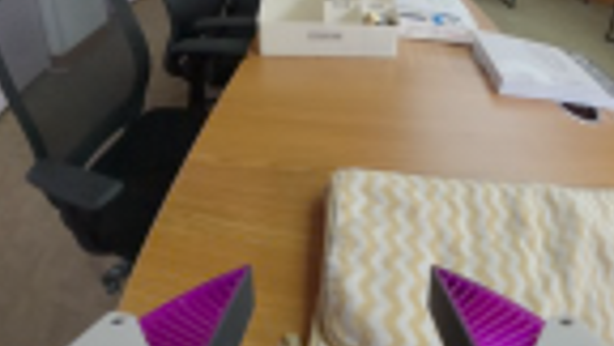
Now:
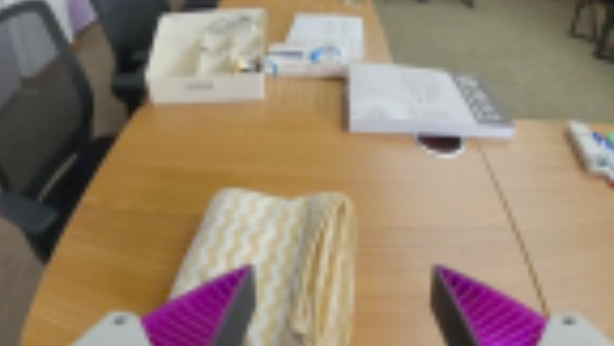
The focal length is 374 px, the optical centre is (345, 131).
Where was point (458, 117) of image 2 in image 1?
[591, 88]
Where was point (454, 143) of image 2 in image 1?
[590, 112]
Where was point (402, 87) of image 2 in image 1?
[532, 57]
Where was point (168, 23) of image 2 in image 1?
out of view
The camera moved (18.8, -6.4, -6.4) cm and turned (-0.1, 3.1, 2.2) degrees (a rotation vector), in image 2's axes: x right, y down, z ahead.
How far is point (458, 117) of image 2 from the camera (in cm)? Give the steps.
In image 1: (591, 88)
Lens distortion: too large to triangulate
Estimated depth ≈ 60.3 cm
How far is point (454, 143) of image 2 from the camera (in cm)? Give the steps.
In image 1: (590, 112)
Lens distortion: too large to triangulate
Estimated depth ≈ 58.7 cm
